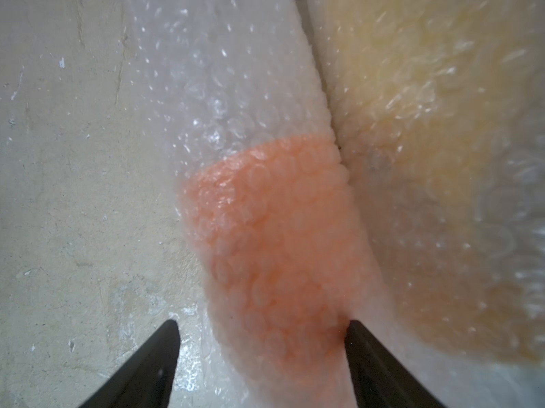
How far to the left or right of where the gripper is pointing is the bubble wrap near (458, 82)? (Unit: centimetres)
right 6.1 centimetres
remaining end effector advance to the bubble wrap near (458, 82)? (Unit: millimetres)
about 17 millimetres
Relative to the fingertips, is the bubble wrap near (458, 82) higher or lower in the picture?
higher
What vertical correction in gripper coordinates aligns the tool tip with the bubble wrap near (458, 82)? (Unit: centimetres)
up 8.7 centimetres
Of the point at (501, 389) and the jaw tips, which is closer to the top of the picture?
the jaw tips
